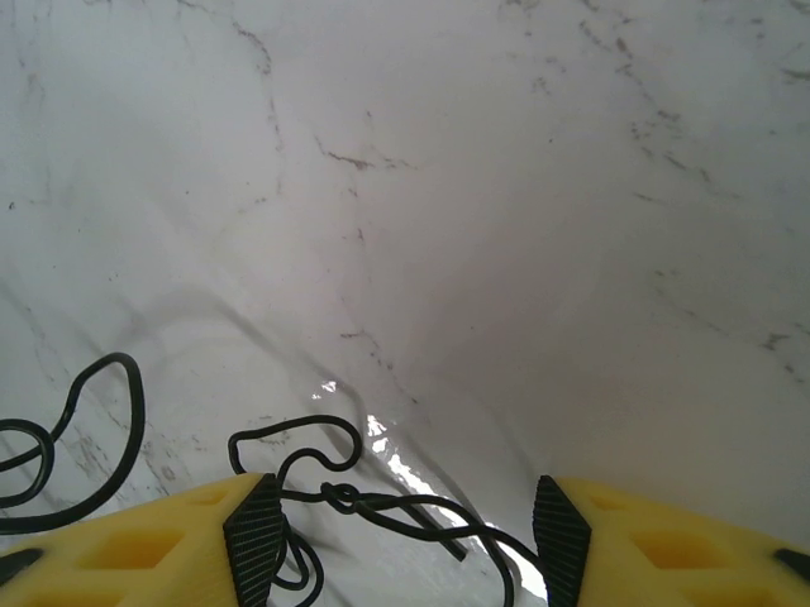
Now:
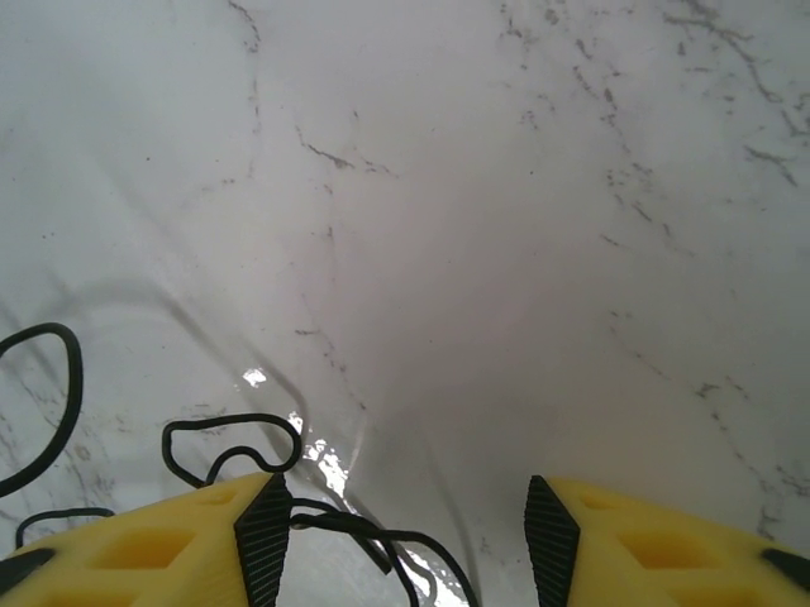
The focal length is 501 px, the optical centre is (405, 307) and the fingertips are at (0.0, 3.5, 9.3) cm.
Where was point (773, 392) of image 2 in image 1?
out of view
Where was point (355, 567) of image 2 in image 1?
[428, 560]
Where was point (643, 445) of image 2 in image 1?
[710, 409]
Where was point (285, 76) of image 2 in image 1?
[298, 90]
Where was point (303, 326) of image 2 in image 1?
[347, 330]
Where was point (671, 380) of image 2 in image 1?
[731, 335]
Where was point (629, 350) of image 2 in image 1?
[680, 310]
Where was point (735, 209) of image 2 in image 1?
[781, 139]
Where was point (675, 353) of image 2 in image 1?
[732, 306]
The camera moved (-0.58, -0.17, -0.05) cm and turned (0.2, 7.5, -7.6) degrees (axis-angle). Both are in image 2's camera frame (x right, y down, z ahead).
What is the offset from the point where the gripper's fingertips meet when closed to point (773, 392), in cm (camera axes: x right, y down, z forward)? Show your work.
Match in image 1: out of view, so can't triangulate
Depth: about 8.3 cm
Right of the camera = (x - centre x) * depth / focal length = (773 - 405) * 8.3 / 501 = 6.1 cm
Down from the camera = (y - centre y) * depth / focal length = (392 - 307) * 8.3 / 501 = 1.4 cm
Offset = (right, down, depth) - fingertips = (6.1, 1.4, 8.3) - (0.0, 3.5, 9.3) = (6.1, -2.1, -1.0) cm
Between the fingers? no
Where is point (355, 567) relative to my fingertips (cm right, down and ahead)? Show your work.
Match in image 1: (428, 560)
Lens distortion: small
With the camera's turn undone = (428, 560) rotated by (-0.2, -7.5, 7.6) degrees = (328, 560)
Parallax in x = 328 - 355 = -27 px
Pixels from centre = 328 - 405 = -77 px
Depth = (focal length * move right - pixels from centre * move ahead) / parallax = (501 * (-0.58) - (-77) * (-0.05)) / (-27) = (-290.58 - 3.85) / (-27) = -294.43 / (-27) = 10.9 cm
Right of the camera = (x - centre x) * depth / focal length = (355 - 405) * 10.9 / 501 = -1.1 cm
Down from the camera = (y - centre y) * depth / focal length = (567 - 307) * 10.9 / 501 = 5.7 cm
Offset = (right, down, depth) - fingertips = (-1.1, 5.7, 10.9) - (0.0, 3.5, 9.3) = (-1.1, 2.2, 1.6) cm
Between the fingers? no
